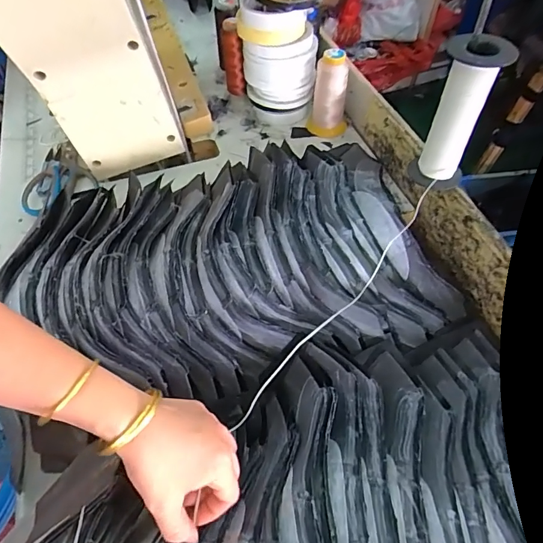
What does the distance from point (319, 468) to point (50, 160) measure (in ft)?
1.83

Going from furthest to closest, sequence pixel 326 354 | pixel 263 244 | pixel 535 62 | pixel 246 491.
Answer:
pixel 535 62
pixel 263 244
pixel 326 354
pixel 246 491

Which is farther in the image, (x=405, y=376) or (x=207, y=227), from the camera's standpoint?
(x=207, y=227)

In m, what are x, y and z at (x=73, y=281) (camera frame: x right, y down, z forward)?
(-0.208, 0.010, 0.431)

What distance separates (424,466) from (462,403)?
0.264 feet

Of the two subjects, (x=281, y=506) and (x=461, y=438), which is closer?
(x=281, y=506)

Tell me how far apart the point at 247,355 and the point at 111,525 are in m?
0.19

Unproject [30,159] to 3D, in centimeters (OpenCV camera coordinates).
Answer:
(-36.6, -17.1, 62.2)

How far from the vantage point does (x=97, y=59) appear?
439mm

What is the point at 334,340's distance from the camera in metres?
0.43

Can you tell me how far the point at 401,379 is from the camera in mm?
419

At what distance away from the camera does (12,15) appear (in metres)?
0.38

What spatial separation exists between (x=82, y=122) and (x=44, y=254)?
173mm

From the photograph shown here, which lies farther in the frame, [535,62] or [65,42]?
[535,62]

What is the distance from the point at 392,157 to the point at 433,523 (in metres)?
0.44

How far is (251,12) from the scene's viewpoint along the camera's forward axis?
0.54 metres

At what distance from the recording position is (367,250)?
481 millimetres

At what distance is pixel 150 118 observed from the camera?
1.726 feet

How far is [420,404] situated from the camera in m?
0.41

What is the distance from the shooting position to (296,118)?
663 millimetres

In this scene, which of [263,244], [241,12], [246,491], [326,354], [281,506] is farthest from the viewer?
[241,12]

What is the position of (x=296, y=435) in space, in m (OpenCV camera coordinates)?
(0.022, 0.149, 0.374)

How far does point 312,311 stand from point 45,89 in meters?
0.39
